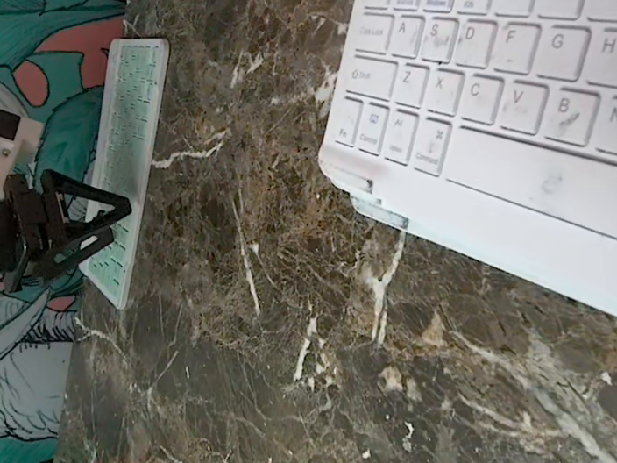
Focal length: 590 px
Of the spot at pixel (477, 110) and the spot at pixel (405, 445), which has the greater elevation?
the spot at pixel (477, 110)
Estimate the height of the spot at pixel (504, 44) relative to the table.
2.0 in
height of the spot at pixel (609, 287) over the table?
1.8 in
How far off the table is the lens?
8.4 in
